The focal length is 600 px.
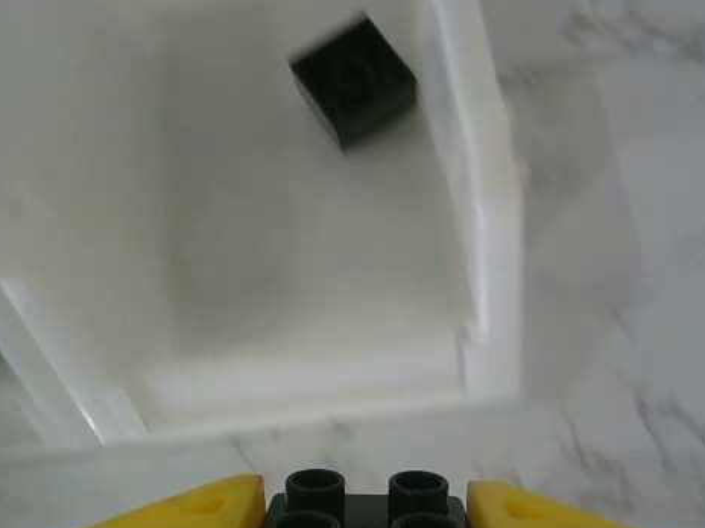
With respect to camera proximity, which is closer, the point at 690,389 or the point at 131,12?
the point at 690,389

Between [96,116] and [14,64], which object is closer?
[14,64]

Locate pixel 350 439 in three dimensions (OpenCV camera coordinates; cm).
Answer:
(-0.1, 5.8, 19.4)

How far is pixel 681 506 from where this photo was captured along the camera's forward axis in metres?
0.18

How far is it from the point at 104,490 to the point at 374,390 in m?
0.11

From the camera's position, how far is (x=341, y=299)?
0.20 meters

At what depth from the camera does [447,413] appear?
19.2 cm

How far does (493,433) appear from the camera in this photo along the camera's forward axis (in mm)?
188

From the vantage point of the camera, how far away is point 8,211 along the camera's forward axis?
141 mm

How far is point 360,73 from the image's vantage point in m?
0.20

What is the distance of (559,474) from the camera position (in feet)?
0.60

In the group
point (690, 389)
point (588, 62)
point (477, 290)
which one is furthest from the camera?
point (588, 62)

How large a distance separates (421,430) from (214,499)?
119mm

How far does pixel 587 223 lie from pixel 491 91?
8.7 centimetres

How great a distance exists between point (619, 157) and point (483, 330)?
9.9 centimetres

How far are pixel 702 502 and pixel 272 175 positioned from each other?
6.95 inches

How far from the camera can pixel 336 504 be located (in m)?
0.08

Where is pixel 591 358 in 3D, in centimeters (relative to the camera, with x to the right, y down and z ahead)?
(7.7, 3.1, 19.0)

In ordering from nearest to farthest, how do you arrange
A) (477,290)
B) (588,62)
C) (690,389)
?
1. (477,290)
2. (690,389)
3. (588,62)

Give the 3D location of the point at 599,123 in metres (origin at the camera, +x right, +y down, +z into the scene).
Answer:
(0.087, -0.050, 0.211)

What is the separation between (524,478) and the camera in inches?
7.23

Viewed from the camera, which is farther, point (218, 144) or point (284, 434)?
point (218, 144)

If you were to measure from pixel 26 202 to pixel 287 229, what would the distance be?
89mm
